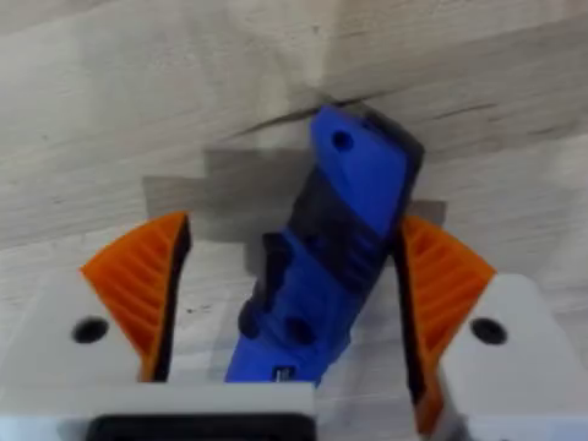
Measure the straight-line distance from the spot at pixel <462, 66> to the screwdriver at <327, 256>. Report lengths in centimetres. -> approx. 9 cm
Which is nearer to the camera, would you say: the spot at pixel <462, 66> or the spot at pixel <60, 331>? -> the spot at pixel <60, 331>
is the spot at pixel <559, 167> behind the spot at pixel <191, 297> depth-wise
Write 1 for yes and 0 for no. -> 0
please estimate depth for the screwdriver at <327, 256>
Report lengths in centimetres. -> approx. 17 cm
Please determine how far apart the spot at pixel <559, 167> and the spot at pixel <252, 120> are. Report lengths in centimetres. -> approx. 12 cm
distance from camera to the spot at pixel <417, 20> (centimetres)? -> approx. 16 cm
